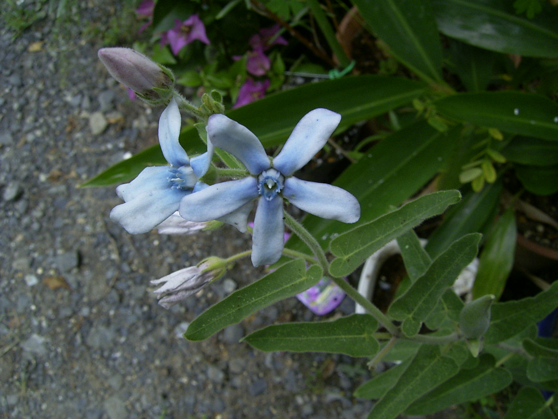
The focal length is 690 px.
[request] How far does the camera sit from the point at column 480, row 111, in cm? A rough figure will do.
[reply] From where the picture was taken, the point at column 480, row 111 is about 23 cm away.
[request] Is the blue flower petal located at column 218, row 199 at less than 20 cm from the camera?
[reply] Yes.
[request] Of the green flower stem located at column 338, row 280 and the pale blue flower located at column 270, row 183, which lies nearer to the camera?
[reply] Of the green flower stem located at column 338, row 280 and the pale blue flower located at column 270, row 183, the one in front from the camera's view is the pale blue flower.
